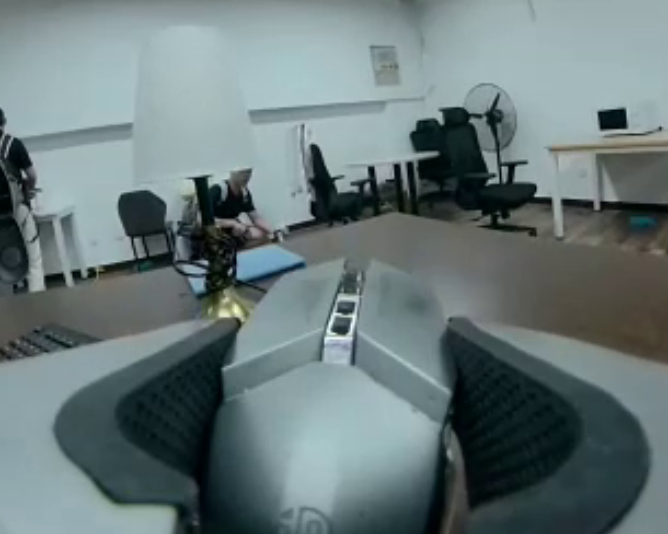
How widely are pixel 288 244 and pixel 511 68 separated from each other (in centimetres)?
411.3

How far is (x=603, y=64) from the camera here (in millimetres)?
2367

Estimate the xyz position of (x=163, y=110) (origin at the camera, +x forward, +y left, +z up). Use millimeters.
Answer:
(305, 188, 158)

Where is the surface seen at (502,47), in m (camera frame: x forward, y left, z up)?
(3.262, -2.204, 2.655)

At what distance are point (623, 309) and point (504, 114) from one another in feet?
13.074

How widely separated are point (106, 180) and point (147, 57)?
3.714 m

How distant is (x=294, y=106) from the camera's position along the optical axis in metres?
3.818

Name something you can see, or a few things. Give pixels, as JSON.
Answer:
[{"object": "mouse", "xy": [323, 486]}]

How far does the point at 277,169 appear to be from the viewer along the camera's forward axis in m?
4.034

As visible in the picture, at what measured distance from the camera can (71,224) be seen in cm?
311.5

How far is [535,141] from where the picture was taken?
3.466 m

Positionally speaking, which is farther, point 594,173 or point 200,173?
point 594,173

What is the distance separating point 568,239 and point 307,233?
9.323 ft

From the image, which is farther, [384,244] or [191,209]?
[191,209]

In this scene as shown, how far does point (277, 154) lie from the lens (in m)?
3.971

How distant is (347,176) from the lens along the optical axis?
14.376 ft

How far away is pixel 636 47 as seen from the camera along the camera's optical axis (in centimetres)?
200.3

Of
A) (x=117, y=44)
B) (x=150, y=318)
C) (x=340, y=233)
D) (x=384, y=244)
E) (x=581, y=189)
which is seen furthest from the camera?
(x=581, y=189)
